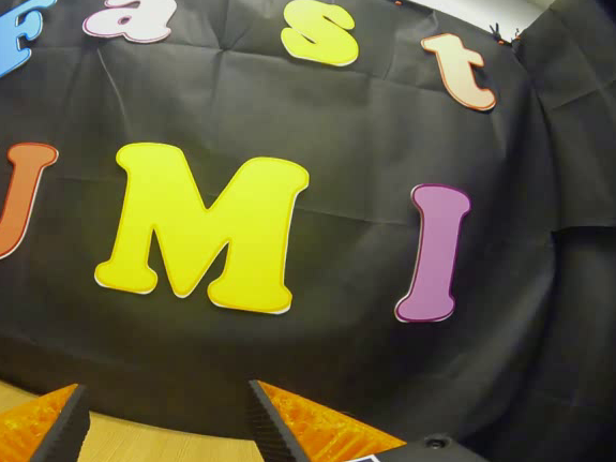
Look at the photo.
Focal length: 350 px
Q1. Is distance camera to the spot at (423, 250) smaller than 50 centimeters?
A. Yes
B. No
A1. B

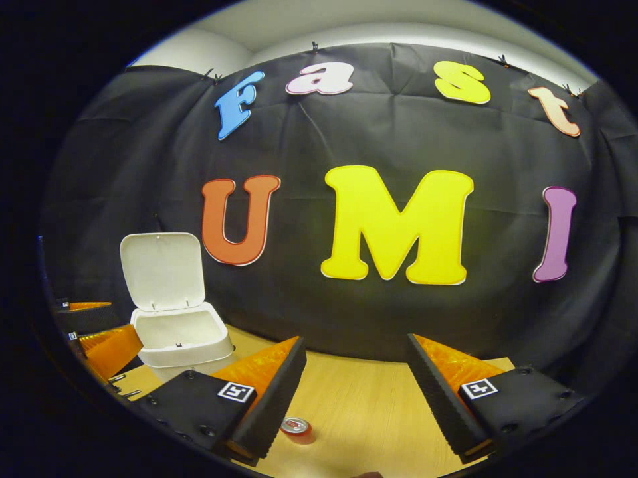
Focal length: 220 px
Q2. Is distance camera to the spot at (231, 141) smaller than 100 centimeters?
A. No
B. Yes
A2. B

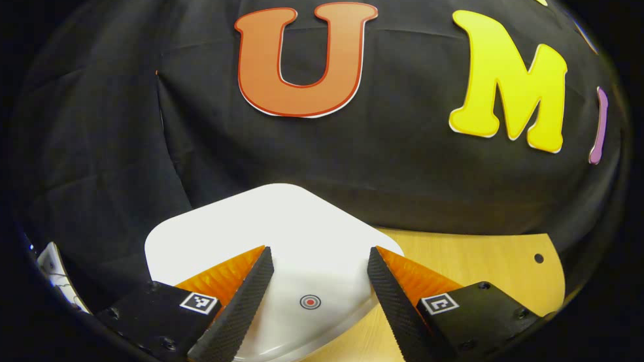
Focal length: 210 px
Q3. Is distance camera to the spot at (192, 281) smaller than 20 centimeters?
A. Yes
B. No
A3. A

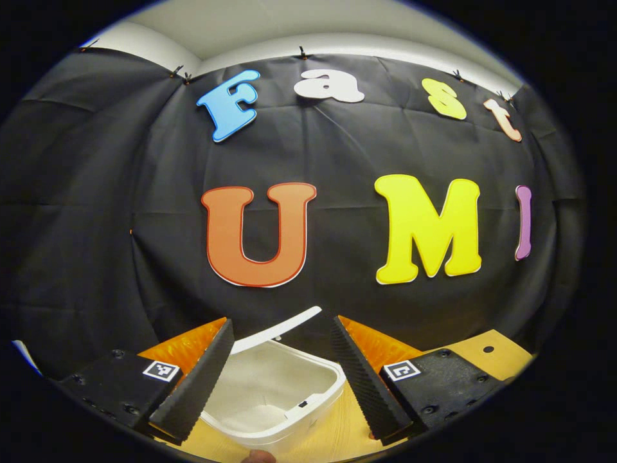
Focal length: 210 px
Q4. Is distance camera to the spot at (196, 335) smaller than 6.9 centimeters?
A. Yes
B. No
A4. B

